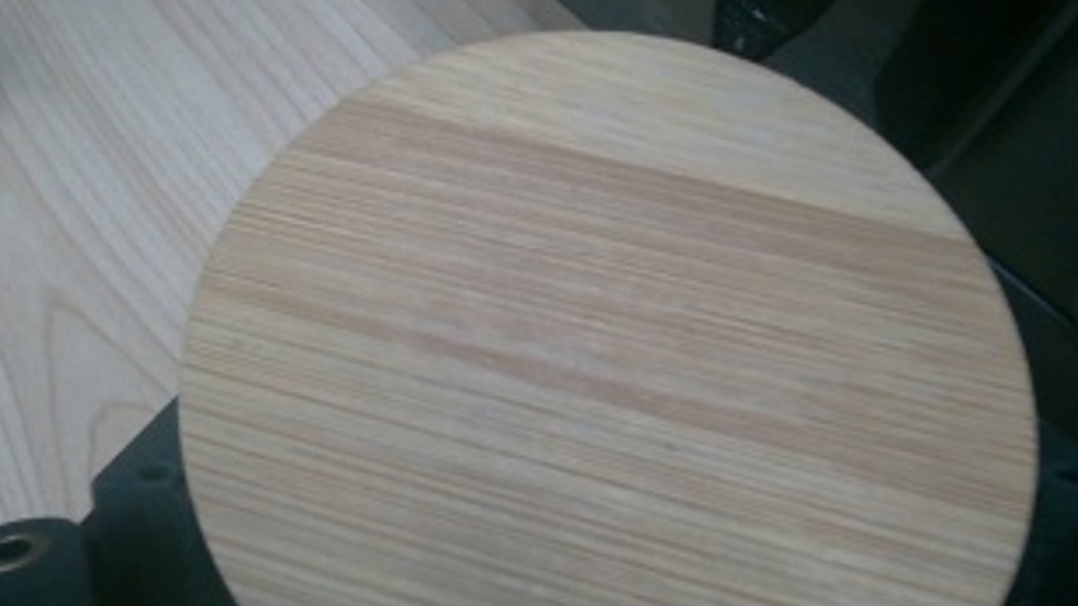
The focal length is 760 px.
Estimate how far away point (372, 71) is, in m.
0.190
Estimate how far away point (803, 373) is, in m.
0.062
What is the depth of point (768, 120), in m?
0.069
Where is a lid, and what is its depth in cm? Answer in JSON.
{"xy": [607, 383], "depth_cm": 6.2}
